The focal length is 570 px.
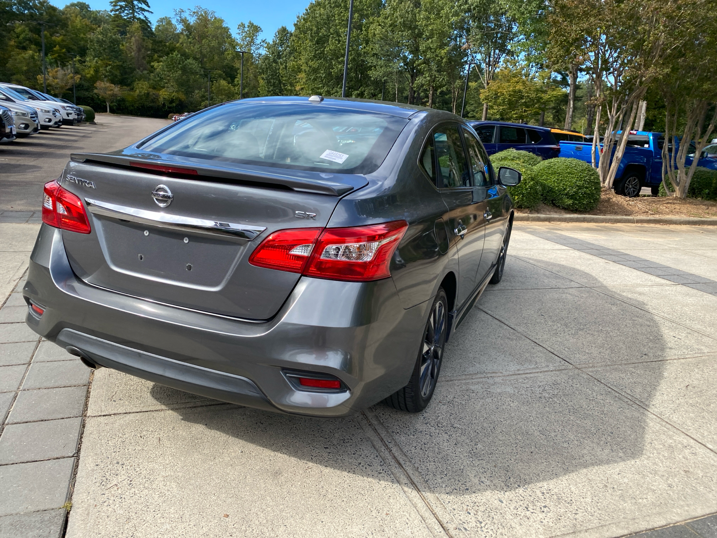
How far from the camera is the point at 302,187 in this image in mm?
2254

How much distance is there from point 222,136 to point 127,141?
21.5 metres

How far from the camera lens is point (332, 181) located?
242 cm

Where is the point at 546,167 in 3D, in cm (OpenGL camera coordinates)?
(403, 218, -1223)

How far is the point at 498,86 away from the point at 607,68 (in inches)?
1036

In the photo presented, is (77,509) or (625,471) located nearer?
(77,509)

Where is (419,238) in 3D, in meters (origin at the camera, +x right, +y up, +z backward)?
(0.28, 0.14, -2.64)

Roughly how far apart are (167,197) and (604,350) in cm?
365

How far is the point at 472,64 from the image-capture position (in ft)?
185

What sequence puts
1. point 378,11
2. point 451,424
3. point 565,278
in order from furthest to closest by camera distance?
1. point 378,11
2. point 565,278
3. point 451,424

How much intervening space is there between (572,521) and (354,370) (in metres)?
1.18

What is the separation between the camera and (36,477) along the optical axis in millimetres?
2410

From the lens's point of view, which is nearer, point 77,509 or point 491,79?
point 77,509

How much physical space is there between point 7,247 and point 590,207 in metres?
10.8

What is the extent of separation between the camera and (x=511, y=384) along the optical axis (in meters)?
3.73

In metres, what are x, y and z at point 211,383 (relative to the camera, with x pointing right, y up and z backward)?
(-0.60, -0.47, -2.36)

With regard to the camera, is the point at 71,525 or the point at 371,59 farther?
the point at 371,59

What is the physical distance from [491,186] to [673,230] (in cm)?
954

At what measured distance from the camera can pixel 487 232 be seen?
4270 mm

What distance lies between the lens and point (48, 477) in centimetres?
242

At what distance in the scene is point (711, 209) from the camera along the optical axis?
14.5 m

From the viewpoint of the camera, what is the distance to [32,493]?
2.31 m

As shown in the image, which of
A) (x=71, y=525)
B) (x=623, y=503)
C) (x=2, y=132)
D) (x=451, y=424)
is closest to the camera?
(x=71, y=525)
